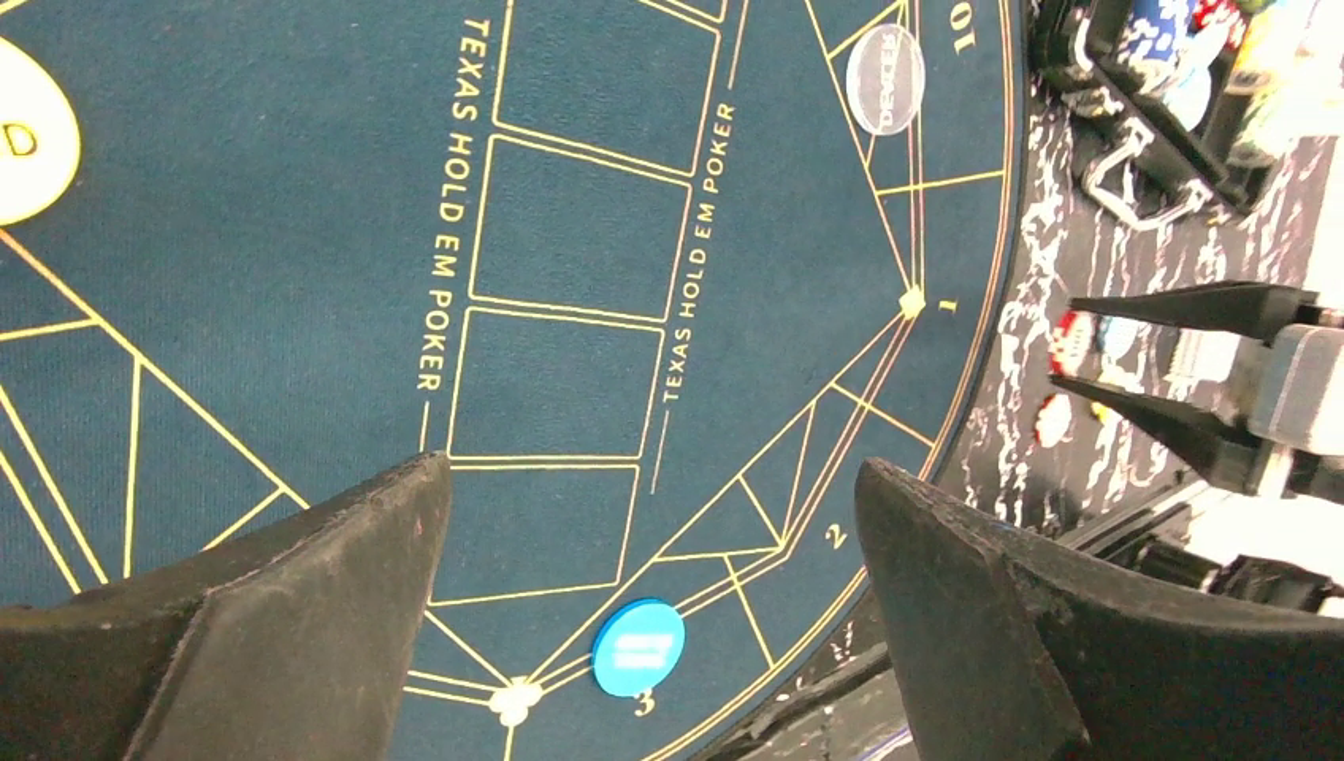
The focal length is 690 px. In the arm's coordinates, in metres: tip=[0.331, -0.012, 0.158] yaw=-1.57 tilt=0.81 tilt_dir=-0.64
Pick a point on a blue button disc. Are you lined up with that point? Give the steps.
Blue button disc: pixel (641, 638)
Where the gripper would land if lowered straight down: (464, 356)
Error right in the image ~ 0.076 m
Error up in the image ~ -0.147 m
Image right, in the arm's axes = (cos(yaw), sin(yaw)) = (cos(-1.57), sin(-1.57)) = (0.001, -1.000)
Image up, in the arm's axes = (-sin(yaw), cos(yaw)) = (1.000, 0.001)
Move = error right * image right + error up * image up = 0.076 * (0.001, -1.000) + (-0.147) * (1.000, 0.001) = (-0.147, -0.076) m
Target = tip + move = (0.331, -0.012) + (-0.147, -0.076) = (0.184, -0.088) m
Length of the move = sqrt((-0.147)**2 + (-0.076)**2) = 0.165 m
Lined up (within 0.02 m)? 0.165 >= 0.02, so no
